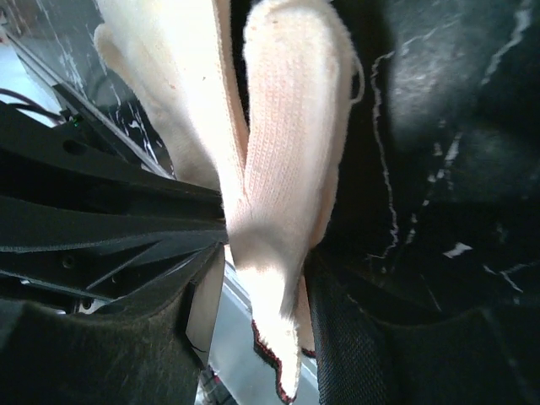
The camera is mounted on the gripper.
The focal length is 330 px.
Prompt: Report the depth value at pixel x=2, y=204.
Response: approx. 11.6 cm

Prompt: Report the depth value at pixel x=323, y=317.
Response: approx. 9.7 cm

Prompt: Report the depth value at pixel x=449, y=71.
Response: approx. 7.0 cm

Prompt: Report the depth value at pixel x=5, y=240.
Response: approx. 11.3 cm

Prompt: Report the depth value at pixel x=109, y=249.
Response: approx. 15.3 cm

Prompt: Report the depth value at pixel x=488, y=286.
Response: approx. 9.0 cm

